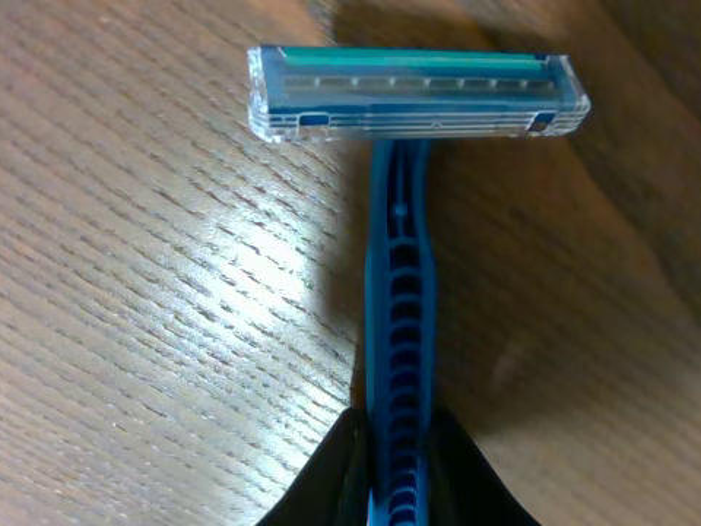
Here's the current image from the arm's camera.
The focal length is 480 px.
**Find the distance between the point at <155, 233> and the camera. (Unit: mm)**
I'd say 89 mm.

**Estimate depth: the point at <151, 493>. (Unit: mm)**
Close to 112 mm.

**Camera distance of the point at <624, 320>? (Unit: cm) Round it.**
Estimated at 8 cm.

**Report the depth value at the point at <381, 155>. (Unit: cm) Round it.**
The depth is 8 cm.

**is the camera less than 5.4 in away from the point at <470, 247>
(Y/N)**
Y

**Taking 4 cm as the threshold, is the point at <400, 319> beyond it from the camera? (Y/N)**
Y

